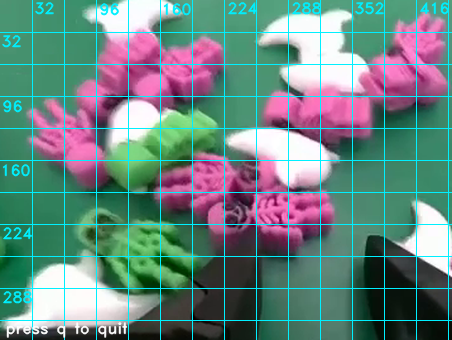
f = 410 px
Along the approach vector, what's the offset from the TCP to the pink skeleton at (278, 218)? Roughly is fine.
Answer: about 9mm
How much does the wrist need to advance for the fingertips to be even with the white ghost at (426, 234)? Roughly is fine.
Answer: about 8mm
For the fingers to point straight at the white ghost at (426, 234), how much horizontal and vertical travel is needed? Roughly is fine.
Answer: right by 30mm, up by 1mm
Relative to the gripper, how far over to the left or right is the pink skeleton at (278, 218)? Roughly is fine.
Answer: left by 12mm
